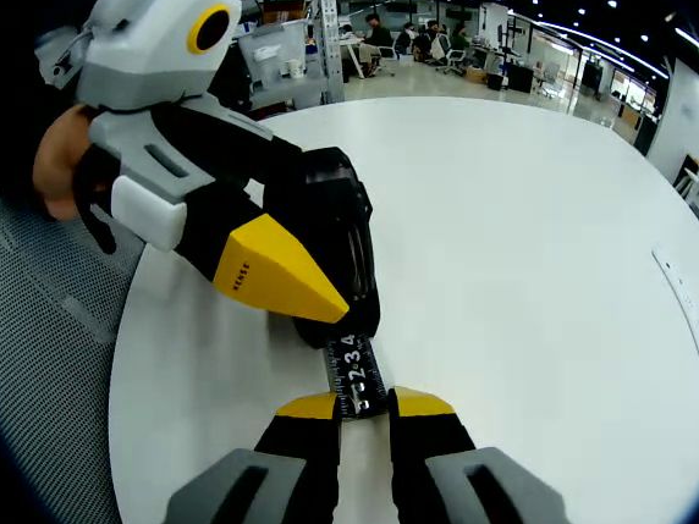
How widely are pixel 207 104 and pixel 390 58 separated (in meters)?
4.96

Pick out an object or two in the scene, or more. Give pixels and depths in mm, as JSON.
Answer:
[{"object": "case", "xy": [341, 232], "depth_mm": 102}]

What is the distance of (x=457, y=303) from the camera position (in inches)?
5.90

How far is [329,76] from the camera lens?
0.72 m

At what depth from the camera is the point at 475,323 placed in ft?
0.46

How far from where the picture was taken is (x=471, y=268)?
166 millimetres

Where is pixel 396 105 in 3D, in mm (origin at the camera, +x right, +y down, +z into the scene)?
(78, -268, 381)

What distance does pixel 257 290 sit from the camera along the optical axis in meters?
0.09

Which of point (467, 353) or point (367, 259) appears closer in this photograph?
point (367, 259)

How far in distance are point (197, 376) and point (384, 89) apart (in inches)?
139.71

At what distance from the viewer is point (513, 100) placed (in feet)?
8.54

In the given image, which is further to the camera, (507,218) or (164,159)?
(507,218)

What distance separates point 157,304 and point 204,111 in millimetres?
157

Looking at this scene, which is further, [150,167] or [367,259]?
[367,259]

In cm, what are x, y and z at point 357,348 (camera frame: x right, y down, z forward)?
(0.4, 4.3, 12.4)

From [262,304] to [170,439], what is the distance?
0.13m

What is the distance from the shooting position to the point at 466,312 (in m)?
0.15

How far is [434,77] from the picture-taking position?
3.21 m
